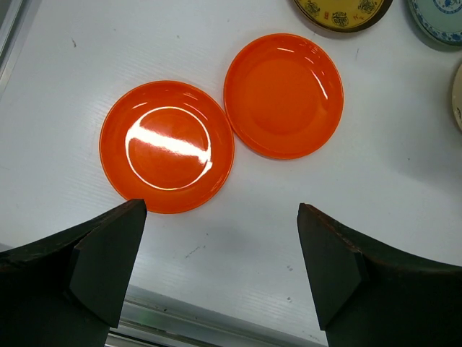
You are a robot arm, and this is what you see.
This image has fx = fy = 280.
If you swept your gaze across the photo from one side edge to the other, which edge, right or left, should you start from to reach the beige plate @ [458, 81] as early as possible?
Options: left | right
right
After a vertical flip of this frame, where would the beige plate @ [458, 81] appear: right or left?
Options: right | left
right
